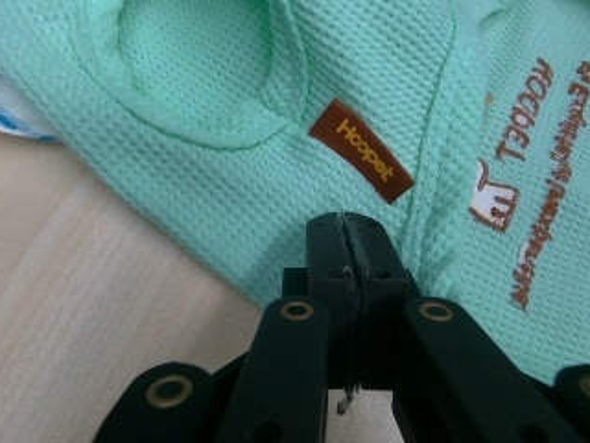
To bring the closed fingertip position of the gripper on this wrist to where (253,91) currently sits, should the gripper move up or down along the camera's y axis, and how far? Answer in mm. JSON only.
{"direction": "up", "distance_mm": 41}

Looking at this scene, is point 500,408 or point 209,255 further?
point 209,255

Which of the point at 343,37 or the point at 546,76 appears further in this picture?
the point at 546,76

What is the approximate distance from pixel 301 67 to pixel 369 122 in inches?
0.85

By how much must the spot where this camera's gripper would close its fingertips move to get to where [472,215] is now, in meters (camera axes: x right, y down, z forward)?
(0.042, -0.010, 0.008)

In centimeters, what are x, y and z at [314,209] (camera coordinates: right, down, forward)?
(0.5, -0.3, 9.7)

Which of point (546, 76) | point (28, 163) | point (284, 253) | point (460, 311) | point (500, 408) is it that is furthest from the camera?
point (546, 76)

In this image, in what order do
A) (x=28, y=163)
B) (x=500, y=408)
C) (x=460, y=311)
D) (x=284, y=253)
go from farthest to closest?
(x=28, y=163) > (x=284, y=253) > (x=460, y=311) > (x=500, y=408)

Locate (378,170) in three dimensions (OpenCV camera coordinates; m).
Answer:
(0.021, -0.013, 0.098)

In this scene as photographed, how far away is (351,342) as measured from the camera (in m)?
0.076

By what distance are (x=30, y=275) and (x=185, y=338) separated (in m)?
0.044

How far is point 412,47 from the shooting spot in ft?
0.323

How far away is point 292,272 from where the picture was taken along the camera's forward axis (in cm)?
8.6

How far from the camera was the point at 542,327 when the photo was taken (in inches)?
4.44

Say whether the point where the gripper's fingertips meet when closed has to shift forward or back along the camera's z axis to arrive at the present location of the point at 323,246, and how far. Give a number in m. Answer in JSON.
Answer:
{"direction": "back", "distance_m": 0.029}

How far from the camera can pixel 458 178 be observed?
99mm

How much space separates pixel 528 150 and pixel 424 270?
69 mm

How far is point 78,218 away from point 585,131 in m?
0.167

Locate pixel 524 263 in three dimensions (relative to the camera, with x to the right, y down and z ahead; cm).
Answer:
(7.1, 1.3, 12.1)

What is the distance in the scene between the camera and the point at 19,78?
0.295 ft

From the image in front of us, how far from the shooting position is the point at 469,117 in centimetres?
10.1

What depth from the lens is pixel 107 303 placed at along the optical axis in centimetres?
10.6

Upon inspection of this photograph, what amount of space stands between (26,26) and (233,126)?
51 mm

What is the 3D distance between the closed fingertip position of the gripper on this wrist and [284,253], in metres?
0.024

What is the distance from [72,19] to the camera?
0.095m

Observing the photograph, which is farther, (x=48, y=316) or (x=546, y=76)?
(x=546, y=76)

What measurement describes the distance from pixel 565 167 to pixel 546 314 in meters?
0.051
